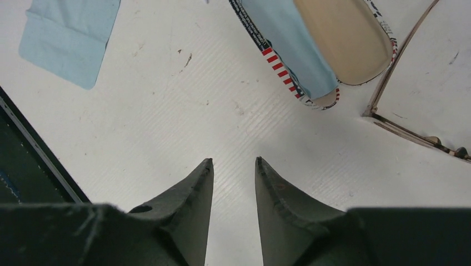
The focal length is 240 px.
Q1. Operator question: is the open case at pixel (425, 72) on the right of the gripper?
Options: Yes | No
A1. Yes

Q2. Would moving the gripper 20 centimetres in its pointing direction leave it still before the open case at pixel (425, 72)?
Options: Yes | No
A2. No

